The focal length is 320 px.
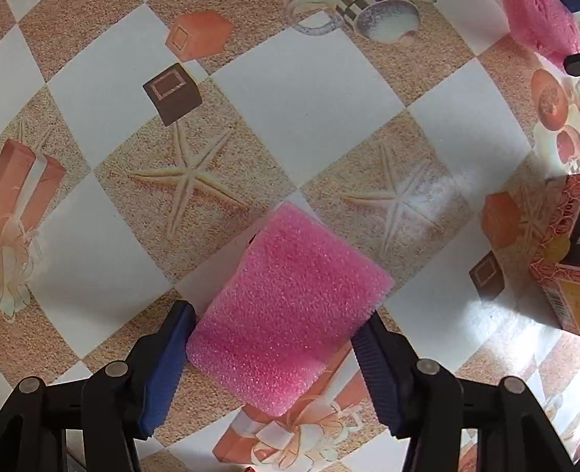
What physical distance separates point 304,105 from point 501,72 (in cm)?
12.7

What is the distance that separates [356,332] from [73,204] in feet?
0.422

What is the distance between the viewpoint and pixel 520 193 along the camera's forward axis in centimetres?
14.3

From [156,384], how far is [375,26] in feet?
0.569

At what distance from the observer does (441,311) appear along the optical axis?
0.140 meters

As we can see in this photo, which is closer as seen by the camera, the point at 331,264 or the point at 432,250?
the point at 331,264

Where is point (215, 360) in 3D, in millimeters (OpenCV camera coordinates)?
(-25, 43, 102)

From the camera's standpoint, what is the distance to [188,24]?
11.8 cm

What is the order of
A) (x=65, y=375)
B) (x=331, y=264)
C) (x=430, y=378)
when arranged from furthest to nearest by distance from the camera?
(x=65, y=375) → (x=331, y=264) → (x=430, y=378)

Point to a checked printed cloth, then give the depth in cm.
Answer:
(258, 90), 12.4 cm

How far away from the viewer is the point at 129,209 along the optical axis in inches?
4.75

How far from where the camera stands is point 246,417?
0.132m

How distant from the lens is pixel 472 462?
0.499 ft

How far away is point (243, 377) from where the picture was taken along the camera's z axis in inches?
4.03

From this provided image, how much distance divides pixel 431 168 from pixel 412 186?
1.4 centimetres

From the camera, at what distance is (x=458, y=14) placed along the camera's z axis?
133mm

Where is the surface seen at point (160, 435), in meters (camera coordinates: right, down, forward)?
(-0.064, 0.102, 0.128)

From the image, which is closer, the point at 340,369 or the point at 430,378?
the point at 430,378
